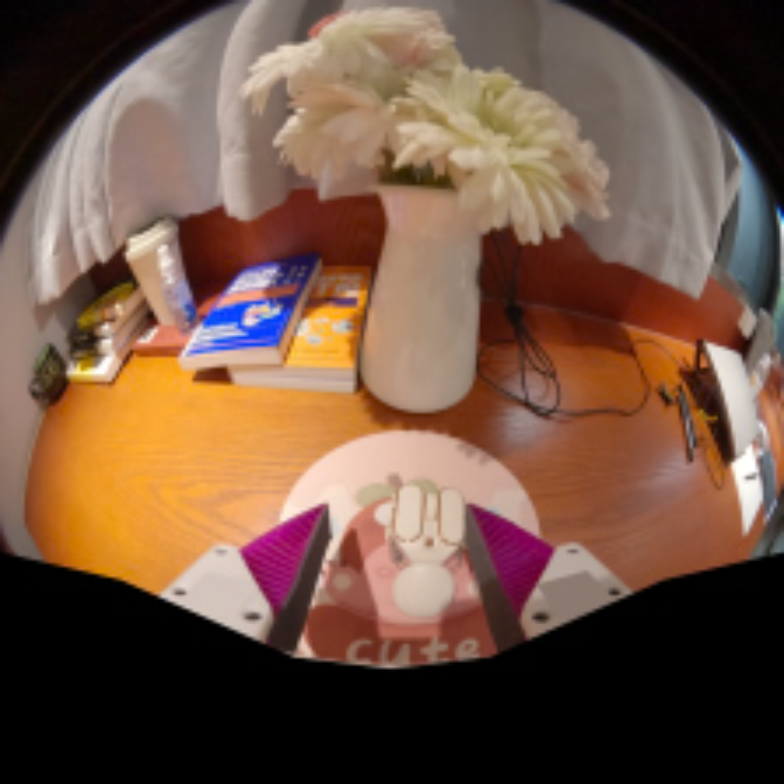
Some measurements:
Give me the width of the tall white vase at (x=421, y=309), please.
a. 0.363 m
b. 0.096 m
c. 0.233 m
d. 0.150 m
b

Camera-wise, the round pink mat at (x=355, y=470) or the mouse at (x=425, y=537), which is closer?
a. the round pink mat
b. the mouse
b

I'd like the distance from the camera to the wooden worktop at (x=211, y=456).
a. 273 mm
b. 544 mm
a

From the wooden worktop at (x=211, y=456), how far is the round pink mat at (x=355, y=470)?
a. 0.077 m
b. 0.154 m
b

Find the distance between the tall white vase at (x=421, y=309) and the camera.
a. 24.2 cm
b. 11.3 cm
a

